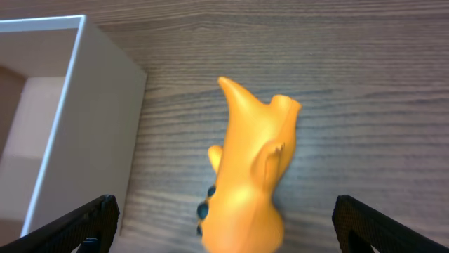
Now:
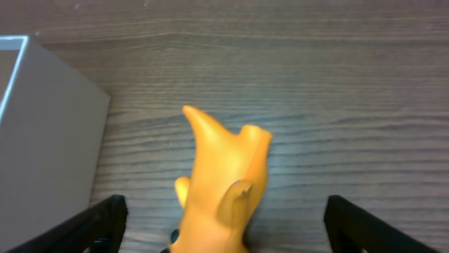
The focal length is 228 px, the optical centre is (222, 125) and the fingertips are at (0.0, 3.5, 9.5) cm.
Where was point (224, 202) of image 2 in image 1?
[258, 159]
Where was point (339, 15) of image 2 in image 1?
out of view
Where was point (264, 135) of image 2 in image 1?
[294, 104]
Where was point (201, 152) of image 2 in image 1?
[235, 118]
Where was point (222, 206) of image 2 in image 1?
[256, 162]
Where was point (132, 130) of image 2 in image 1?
[167, 104]
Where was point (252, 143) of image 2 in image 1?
[282, 110]
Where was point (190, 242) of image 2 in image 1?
[225, 198]
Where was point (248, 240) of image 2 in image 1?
[275, 202]
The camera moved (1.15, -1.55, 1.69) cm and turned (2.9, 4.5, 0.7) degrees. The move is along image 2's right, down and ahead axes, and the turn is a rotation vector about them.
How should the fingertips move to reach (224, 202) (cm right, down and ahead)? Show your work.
Same point in image 1: (258, 159)
Lens distortion: small
Without the rotation = (258, 159) rotated by (-2.9, -4.5, -0.7) degrees = (241, 170)
Parallax in y = 170 − 202 = -32 px
Pixels from centre = 170 − 125 = 45 px
Depth = (focal length × move down − pixels from centre × move ahead) / parallax = (228 × (-1.55) − 45 × 1.69) / (-32) = (-353.4 − 76.05) / (-32) = -429.45 / (-32) = 13.4 cm
Right of the camera = (x − centre x) × depth / focal length = (224 − 222) × 13.4 / 228 = 0.1 cm
Down from the camera = (y − centre y) × depth / focal length = (202 − 125) × 13.4 / 228 = 4.5 cm
From the fingertips = (right, down, depth) − fingertips = (0.1, 4.5, 13.4) − (0.0, 3.5, 9.5) = (0.1, 1.0, 3.9) cm
Would closing now pinch that exact spot? no
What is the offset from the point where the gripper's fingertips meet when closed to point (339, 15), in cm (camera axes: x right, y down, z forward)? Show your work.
Same point in image 1: out of view, so can't triangulate
Depth by eye ≈ 25.8 cm
Right of the camera ≈ 13.4 cm
Down from the camera ≈ -12.5 cm
From the fingertips = (right, down, depth) − fingertips = (13.4, -12.5, 25.8) − (0.0, 3.5, 9.5) = (13.4, -16.0, 16.3) cm
Would closing now pinch that exact spot? no
